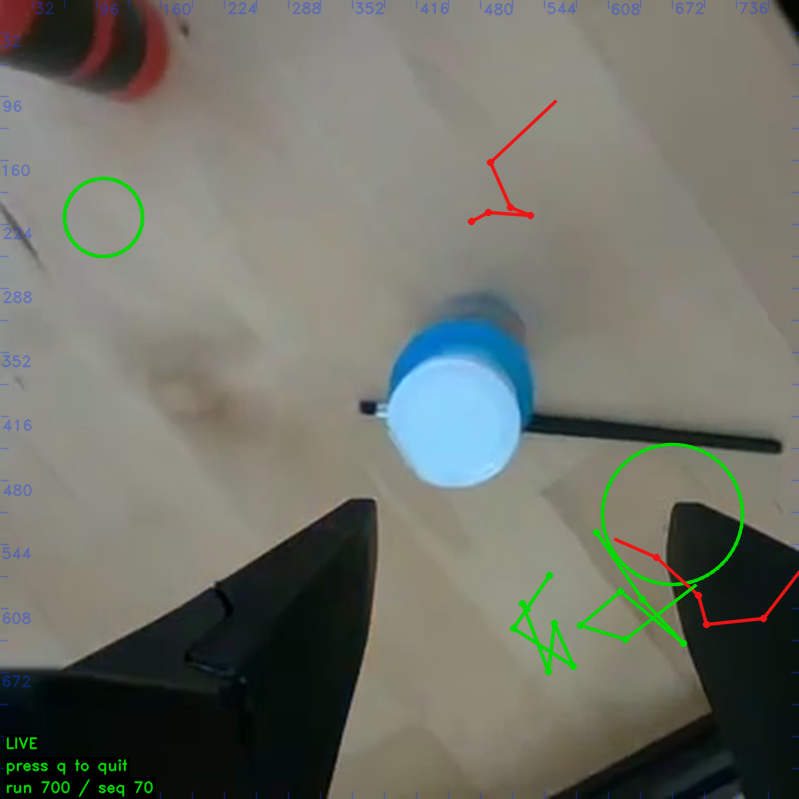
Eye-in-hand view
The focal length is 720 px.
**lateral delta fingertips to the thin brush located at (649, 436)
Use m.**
0.055 m to the right

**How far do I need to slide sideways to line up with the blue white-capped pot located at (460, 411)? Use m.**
0.009 m to the left

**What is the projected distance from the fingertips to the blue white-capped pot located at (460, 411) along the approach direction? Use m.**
0.037 m

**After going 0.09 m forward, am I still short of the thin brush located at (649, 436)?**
yep

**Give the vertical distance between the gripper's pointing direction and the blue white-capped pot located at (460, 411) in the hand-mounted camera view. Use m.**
0.006 m up

